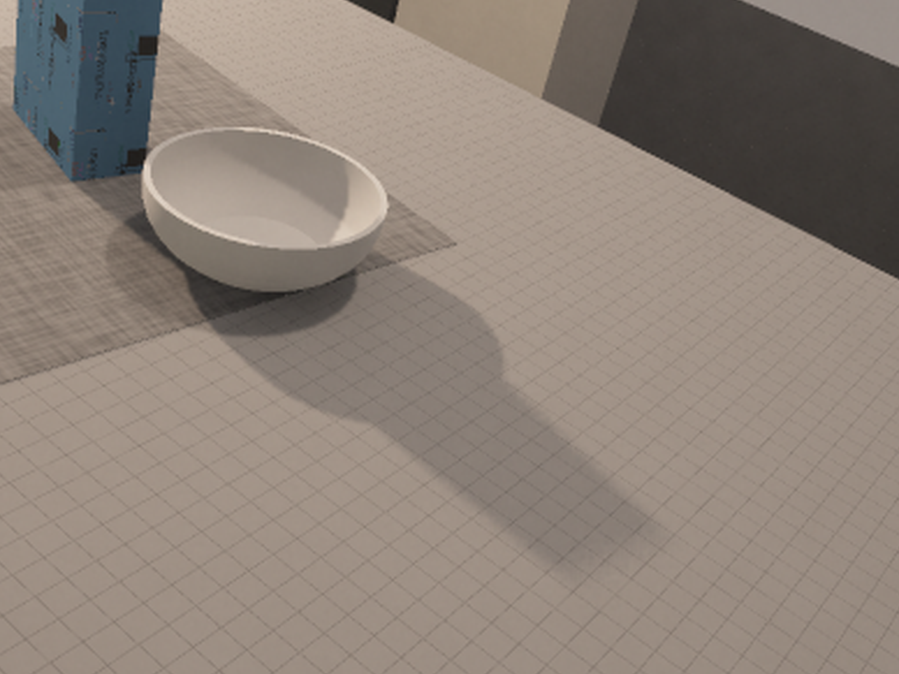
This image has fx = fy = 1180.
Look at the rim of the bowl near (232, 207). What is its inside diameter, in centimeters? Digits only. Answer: 16
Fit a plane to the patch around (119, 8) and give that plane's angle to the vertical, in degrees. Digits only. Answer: 0
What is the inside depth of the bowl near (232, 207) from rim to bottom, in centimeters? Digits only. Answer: 5
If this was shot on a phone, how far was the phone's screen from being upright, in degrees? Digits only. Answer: 34
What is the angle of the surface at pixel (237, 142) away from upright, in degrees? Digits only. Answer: 8
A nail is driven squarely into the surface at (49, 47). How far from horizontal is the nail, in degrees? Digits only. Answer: 0
